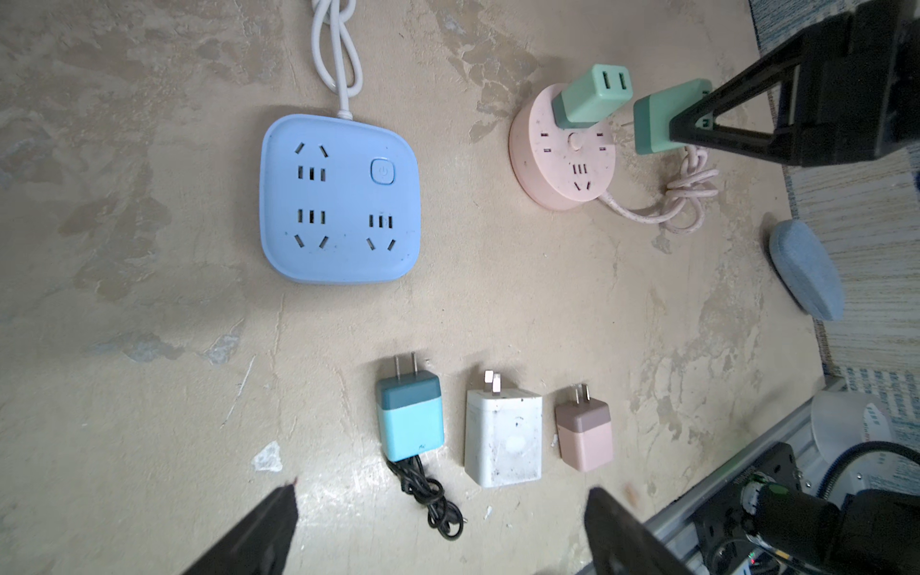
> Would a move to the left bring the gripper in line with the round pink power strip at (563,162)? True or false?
false
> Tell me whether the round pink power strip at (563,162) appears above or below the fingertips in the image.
above
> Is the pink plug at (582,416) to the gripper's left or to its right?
right
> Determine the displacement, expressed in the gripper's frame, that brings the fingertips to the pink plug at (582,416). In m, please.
right: 0.118 meters; down: 0.132 meters; forward: 0.132 meters
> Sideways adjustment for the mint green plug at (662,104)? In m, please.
right: 0.171 meters
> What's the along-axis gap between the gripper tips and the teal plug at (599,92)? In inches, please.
8.8 inches
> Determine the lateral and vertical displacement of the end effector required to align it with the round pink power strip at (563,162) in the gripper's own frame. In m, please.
right: 0.104 meters; up: 0.047 meters
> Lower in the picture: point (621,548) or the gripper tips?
point (621,548)
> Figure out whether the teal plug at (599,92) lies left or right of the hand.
right
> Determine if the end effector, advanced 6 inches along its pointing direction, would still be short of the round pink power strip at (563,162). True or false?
true
